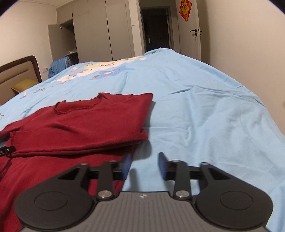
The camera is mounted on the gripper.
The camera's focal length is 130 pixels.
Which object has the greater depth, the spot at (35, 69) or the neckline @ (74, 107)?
The spot at (35, 69)
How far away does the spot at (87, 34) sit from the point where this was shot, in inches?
About 88.5 inches
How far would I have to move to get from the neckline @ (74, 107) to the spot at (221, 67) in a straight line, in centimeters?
About 213.3 centimeters
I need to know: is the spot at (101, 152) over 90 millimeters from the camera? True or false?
True
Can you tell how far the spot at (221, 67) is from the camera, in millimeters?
About 1719 millimeters
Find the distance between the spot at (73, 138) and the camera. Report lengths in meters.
About 0.224 meters
